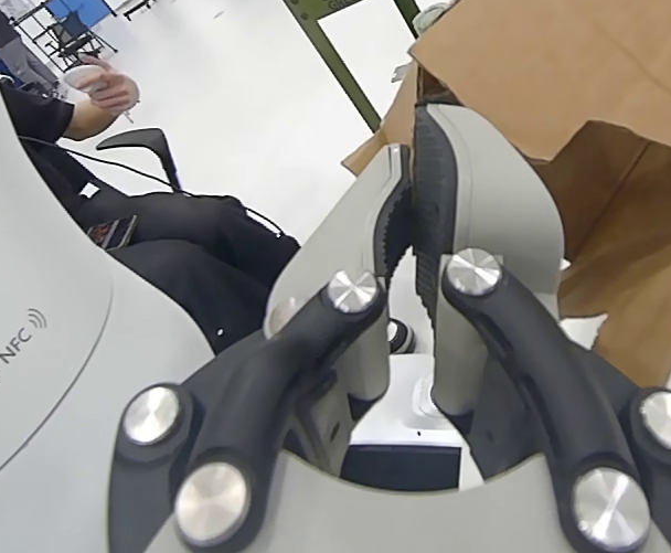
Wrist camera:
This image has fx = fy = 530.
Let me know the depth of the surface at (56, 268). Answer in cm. 31.4
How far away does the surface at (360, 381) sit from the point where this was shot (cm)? 9.2
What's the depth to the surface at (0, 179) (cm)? 28.7
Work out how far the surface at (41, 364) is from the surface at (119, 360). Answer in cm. 5.1
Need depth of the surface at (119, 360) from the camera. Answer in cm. 34.3
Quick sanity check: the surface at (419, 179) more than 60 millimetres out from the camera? Yes.
